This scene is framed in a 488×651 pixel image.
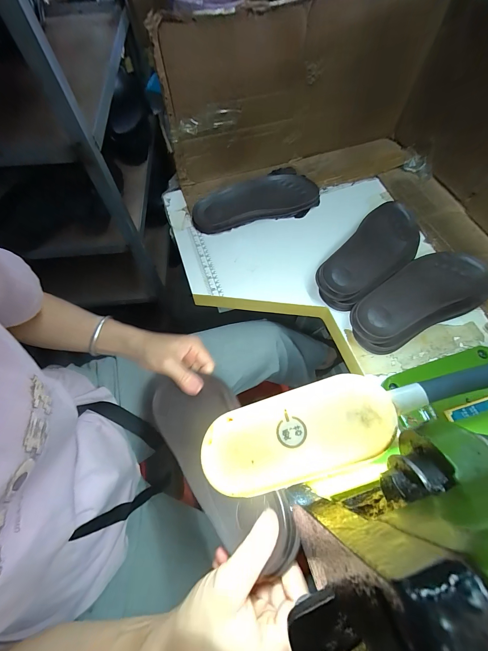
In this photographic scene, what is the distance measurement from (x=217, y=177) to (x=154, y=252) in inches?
14.19

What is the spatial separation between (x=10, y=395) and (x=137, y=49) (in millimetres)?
986

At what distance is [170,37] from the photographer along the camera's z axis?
17.81 inches

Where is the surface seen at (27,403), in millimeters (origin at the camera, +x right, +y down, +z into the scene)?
(-192, 69, 245)

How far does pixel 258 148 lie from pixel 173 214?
0.709ft

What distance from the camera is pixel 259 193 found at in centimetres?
53.9

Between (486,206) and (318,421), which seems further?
(486,206)

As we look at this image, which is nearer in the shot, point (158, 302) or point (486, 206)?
point (486, 206)

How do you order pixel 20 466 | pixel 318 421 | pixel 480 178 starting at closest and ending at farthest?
pixel 318 421 < pixel 20 466 < pixel 480 178

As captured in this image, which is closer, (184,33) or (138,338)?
(138,338)

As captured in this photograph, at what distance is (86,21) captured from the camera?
705 mm

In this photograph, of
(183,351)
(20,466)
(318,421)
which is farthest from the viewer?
(183,351)

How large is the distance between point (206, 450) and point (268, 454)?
2.8cm

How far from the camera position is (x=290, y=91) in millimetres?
490

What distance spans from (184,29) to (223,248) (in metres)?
0.333

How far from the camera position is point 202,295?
1.533 ft

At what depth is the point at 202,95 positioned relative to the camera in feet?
1.730

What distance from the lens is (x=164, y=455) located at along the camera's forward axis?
20.91 inches

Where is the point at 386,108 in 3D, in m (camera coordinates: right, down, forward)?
(0.300, -0.456, 0.580)

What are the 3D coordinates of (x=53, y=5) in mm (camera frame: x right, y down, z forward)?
(-631, -1062, 916)

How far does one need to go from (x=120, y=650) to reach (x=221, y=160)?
66.6 cm

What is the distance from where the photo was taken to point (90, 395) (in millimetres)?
429

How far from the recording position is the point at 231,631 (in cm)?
18.3
